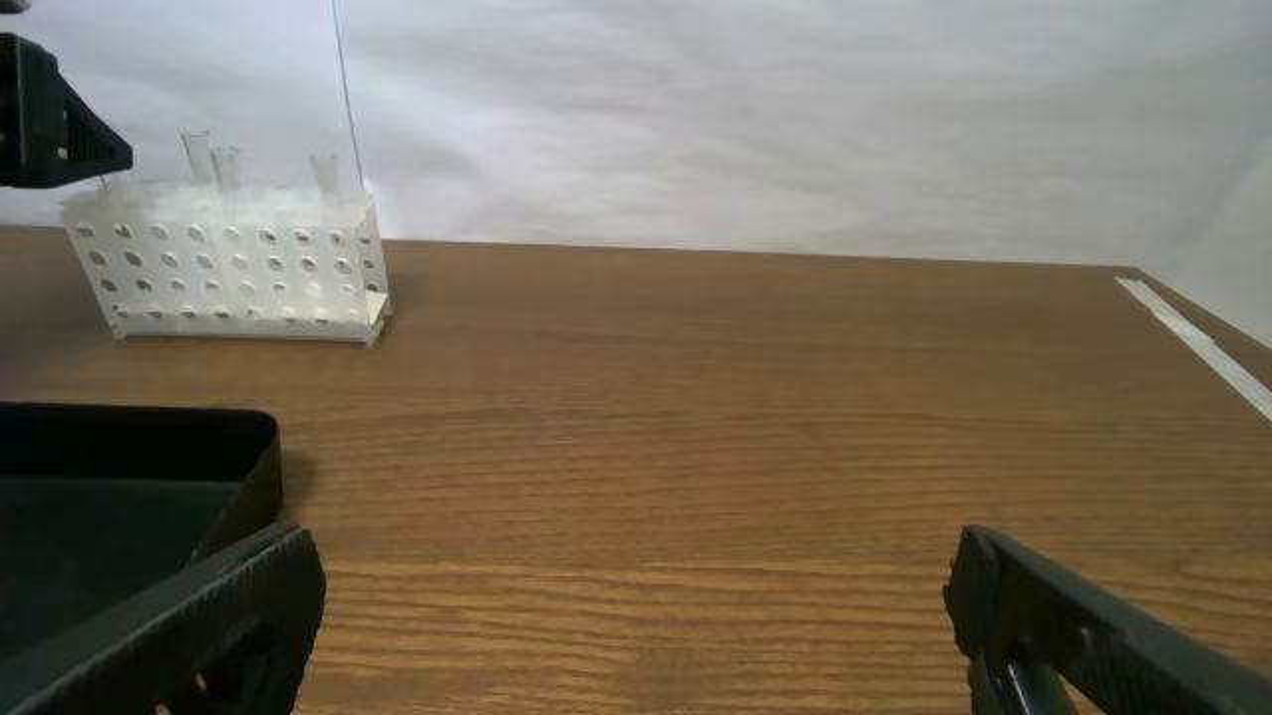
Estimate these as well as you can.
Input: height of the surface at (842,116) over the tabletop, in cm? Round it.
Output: 13 centimetres
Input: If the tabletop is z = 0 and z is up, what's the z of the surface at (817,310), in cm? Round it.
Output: 0 centimetres
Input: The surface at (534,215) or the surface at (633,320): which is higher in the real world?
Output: The surface at (534,215)
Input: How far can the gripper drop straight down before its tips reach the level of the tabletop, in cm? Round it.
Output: 17 centimetres
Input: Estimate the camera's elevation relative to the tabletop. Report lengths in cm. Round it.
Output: 25 centimetres
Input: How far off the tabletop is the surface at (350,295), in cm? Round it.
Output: 4 centimetres
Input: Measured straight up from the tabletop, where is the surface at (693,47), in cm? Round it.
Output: 18 centimetres
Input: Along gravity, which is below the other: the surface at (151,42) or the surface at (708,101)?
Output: The surface at (708,101)
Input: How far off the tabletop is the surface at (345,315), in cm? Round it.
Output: 2 centimetres
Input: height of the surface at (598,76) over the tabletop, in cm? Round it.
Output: 15 centimetres
